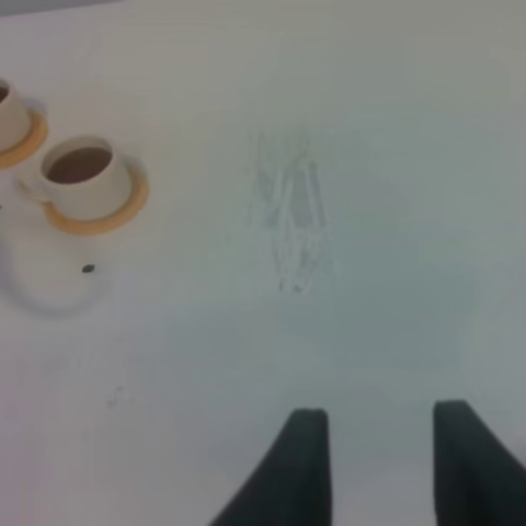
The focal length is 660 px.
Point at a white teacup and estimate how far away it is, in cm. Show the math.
Pixel: (83, 180)
Endpoints: (51, 149), (107, 215)
Size in the image = sqrt((107 - 51)**2 + (215 - 149)**2) = 87 px
Physical size ~ 5.9 cm
Distance from the camera = focal length * physical size / size in the image = 660 * 5.9 / 87 = 44.8 cm
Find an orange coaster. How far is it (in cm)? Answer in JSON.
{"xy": [75, 227], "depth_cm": 47.0}
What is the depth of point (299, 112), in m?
0.553
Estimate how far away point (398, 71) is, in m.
0.583
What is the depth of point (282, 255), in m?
0.456
